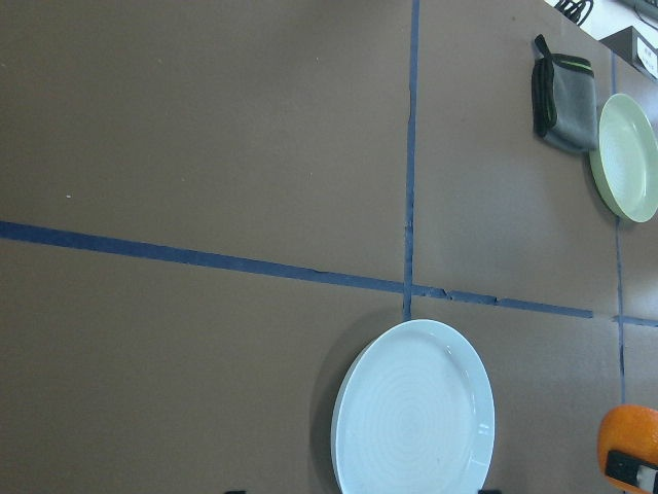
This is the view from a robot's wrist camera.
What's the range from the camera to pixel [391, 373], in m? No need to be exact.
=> 0.42 metres
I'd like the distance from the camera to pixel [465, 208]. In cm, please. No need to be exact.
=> 50 centimetres
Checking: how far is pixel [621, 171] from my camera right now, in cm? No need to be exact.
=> 70 centimetres
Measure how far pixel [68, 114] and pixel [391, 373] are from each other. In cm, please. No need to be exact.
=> 31 centimetres
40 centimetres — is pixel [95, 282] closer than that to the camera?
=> yes
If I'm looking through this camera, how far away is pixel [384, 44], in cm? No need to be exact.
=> 46 centimetres
